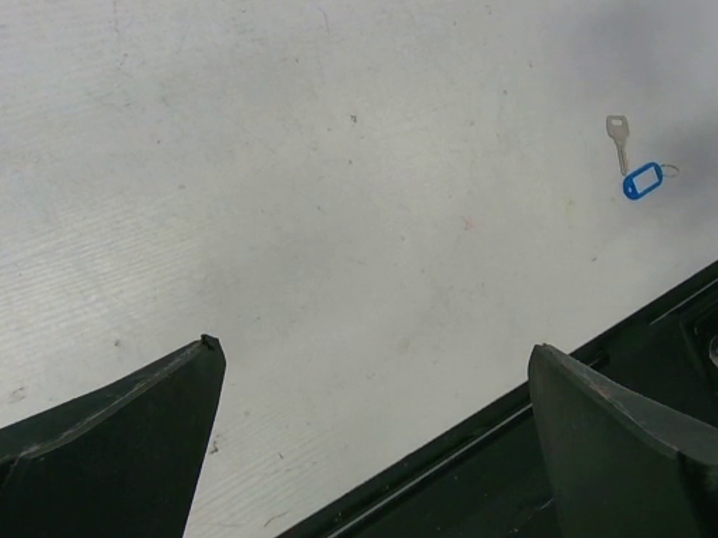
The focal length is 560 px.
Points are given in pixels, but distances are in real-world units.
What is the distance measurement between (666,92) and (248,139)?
0.389 meters

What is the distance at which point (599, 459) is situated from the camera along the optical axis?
0.095 meters

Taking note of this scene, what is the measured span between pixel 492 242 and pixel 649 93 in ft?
0.752

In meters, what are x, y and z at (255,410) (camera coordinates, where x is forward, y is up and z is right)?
(0.332, -0.084, -0.062)

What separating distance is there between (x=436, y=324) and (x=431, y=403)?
0.054m

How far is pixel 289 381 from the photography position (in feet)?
1.120

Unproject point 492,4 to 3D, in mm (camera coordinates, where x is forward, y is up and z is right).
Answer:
(439, 209, 106)

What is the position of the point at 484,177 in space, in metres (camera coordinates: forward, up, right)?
(0.414, 0.068, 0.094)

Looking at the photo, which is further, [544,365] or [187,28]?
[187,28]

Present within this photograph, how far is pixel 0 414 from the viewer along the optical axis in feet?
0.943

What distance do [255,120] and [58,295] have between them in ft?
0.503

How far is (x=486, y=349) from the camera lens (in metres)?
0.394

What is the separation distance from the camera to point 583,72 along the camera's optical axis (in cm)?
46.4

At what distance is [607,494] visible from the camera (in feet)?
0.300

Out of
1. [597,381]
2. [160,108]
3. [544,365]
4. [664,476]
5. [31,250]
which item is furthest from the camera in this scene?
[160,108]

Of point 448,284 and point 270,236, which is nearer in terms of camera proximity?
point 270,236

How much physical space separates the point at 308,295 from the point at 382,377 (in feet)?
0.237

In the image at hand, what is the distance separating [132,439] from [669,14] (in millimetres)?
597

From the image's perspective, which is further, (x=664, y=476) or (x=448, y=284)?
(x=448, y=284)

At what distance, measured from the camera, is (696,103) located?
0.511 meters

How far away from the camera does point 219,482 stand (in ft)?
1.047

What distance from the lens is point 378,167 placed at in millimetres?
383

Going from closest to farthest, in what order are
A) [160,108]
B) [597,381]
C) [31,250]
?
[597,381] < [31,250] < [160,108]
